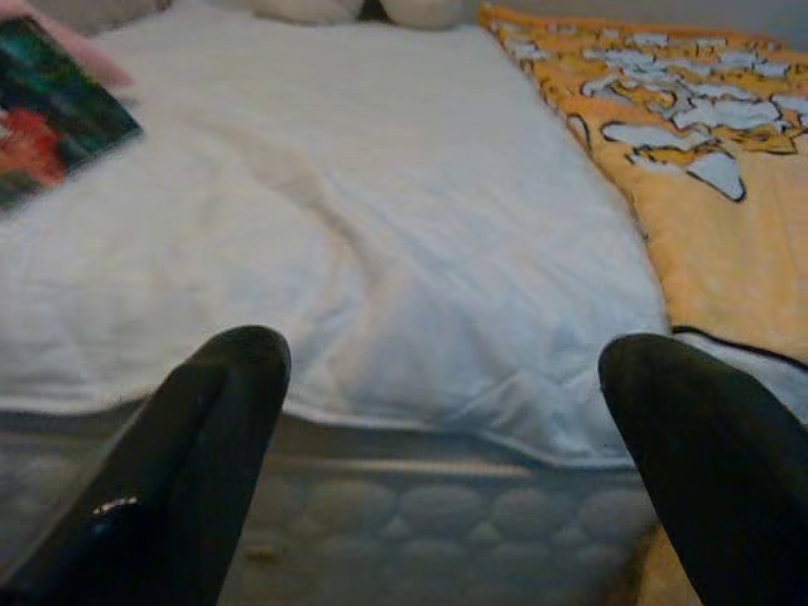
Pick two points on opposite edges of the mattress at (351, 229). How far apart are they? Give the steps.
Physical size ≈ 52.5 cm
Edge pixels: (35, 198), (645, 258)
Apparent size = sqrt((645 - 35)^2 + (258 - 198)^2) = 613 px
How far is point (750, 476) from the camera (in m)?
0.062
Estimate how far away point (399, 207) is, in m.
0.485
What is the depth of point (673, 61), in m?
1.122
